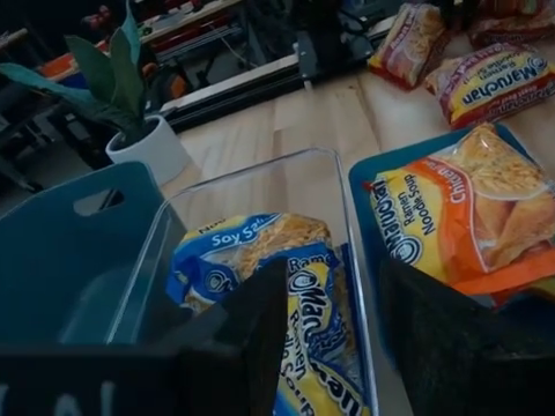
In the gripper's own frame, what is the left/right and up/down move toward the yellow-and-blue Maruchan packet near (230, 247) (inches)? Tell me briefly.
The gripper should go 2.5 in left and 2.3 in down.

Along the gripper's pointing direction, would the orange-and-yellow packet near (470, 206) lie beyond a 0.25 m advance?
no

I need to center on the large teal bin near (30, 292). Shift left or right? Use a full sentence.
Aligning the TCP with the large teal bin near (30, 292) requires a shift to the left.

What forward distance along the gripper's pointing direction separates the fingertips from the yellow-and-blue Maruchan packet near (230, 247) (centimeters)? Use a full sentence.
Moving straight along its axis, the tool tip reaches the level of the yellow-and-blue Maruchan packet near (230, 247) after 14.2 cm.

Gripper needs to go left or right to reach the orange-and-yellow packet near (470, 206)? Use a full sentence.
From the hand's current position, the orange-and-yellow packet near (470, 206) is to the right.

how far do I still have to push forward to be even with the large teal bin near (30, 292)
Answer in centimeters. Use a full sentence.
The fingertips would come level with the large teal bin near (30, 292) after a forward move of 22.3 cm.

